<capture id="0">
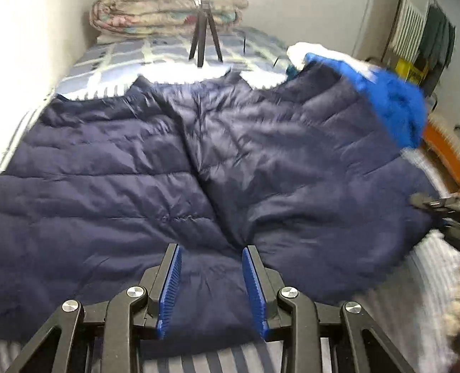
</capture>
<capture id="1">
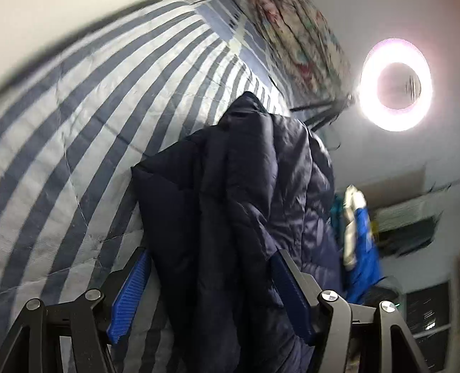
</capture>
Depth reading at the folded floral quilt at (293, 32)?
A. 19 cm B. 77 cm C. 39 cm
B.
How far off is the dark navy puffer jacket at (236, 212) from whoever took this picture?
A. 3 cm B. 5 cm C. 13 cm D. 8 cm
C.
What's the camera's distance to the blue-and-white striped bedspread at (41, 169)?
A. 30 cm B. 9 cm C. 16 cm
B.
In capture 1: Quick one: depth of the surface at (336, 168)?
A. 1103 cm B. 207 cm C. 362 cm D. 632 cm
B.
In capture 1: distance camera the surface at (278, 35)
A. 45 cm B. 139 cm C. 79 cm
C.
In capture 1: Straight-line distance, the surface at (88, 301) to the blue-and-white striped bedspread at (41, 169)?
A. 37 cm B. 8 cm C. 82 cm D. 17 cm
B.
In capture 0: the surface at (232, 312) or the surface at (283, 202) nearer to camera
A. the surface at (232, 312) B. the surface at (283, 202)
A.
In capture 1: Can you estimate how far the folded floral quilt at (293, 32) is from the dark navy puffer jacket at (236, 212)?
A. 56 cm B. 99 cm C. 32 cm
B.
